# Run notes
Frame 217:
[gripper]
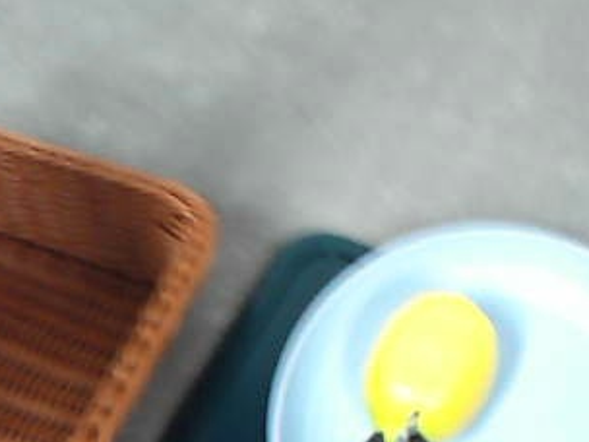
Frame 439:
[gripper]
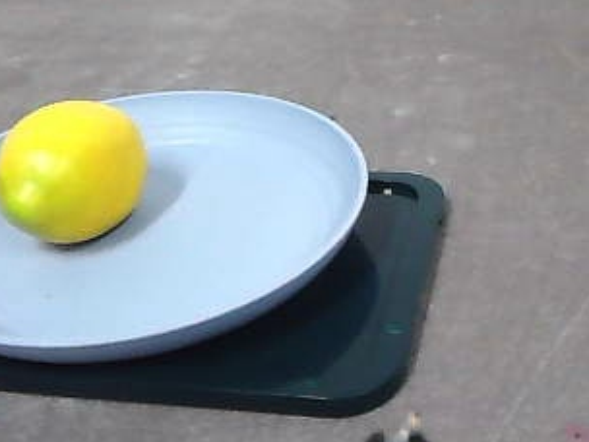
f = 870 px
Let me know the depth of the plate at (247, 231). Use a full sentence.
From where the picture was taken, the plate at (247, 231) is about 0.393 m away.
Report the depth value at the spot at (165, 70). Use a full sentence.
As far as I can tell, the spot at (165, 70) is 0.595 m from the camera.
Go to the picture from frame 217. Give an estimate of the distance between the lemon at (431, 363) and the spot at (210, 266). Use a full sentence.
The Euclidean distance from the lemon at (431, 363) to the spot at (210, 266) measures 0.160 m.
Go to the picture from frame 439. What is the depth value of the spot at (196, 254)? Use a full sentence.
In camera coordinates, the spot at (196, 254) has a depth of 0.382 m.
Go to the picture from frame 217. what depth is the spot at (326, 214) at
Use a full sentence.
From where the picture was taken, the spot at (326, 214) is about 0.494 m away.
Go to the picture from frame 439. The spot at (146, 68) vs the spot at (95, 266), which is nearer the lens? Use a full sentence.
From the camera's viewpoint, the closer of the spot at (146, 68) and the spot at (95, 266) is the spot at (95, 266).
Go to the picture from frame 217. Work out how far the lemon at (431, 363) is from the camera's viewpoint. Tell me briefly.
The lemon at (431, 363) sits 0.371 m from the camera.
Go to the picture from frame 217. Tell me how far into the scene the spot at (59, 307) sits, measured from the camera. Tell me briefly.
The spot at (59, 307) is at a depth of 0.476 m.
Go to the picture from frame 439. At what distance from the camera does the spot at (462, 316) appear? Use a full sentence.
The distance from the camera to the spot at (462, 316) is 0.341 m.
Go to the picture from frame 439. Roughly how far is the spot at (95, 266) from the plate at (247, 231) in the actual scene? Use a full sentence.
As the crow flies, the spot at (95, 266) to the plate at (247, 231) is 0.065 m.
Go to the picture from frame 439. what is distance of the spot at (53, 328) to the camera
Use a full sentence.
Measured from the camera, the spot at (53, 328) is 0.350 m away.
